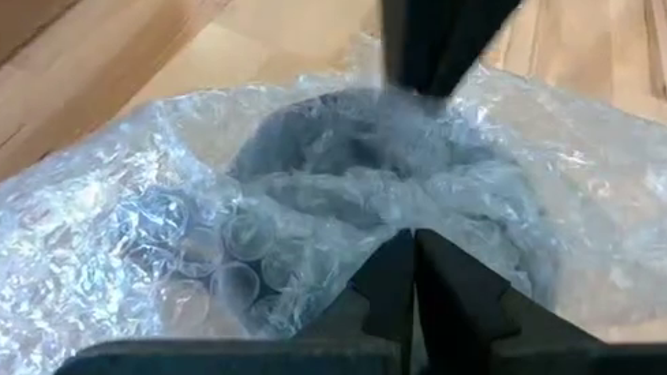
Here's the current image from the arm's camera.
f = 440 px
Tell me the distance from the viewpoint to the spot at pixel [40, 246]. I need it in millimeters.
about 184 mm
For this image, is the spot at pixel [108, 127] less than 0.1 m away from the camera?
no
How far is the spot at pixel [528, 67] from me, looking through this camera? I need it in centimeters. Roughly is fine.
about 31 cm
